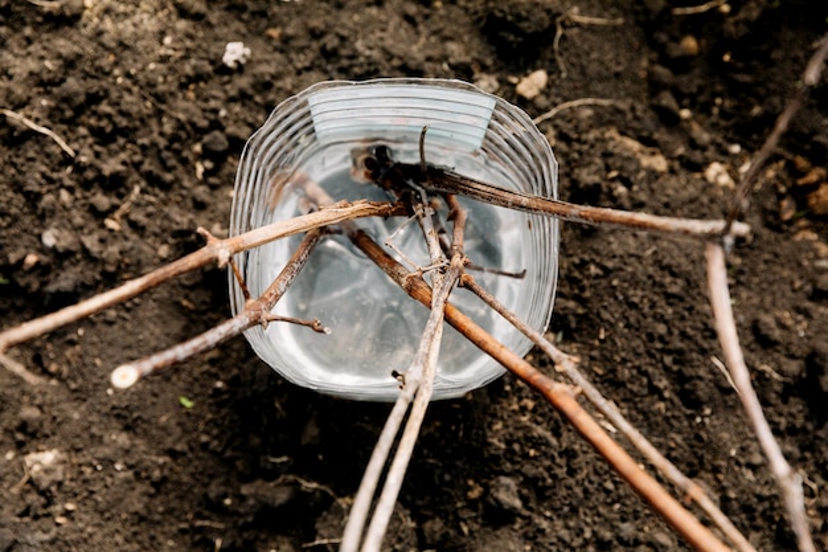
What depth does the camera see the dry stick at 574,211 at? -> 0.467 meters
Please verify whether the lens is less than 1.3 meters from the spot at pixel 117,180. Write 1 for yes and 0 for no. -> 1
Report the depth value at the bare twig at 226,327. -> 0.437 meters
How far does the camera sit from the spot at pixel 765,298? -> 0.613 meters
From the camera, how far is the spot at pixel 82,73? -> 0.592 meters
